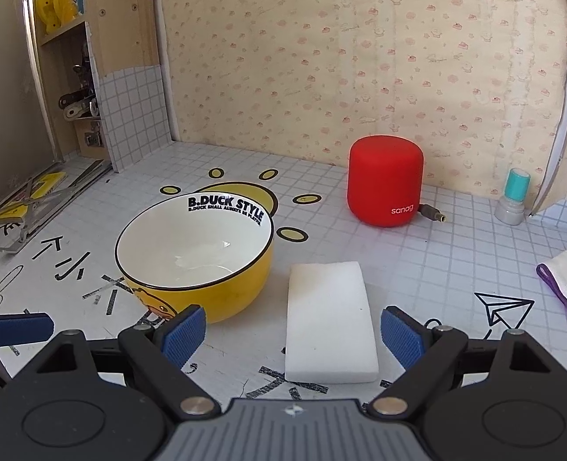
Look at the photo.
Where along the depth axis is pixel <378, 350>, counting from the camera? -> About 21.5 cm.
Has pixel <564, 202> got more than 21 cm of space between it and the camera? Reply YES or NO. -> YES.
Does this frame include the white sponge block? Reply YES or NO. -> YES.
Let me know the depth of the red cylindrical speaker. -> About 30.1 cm.
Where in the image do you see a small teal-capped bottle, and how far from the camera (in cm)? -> <514, 203>, 31.5 cm
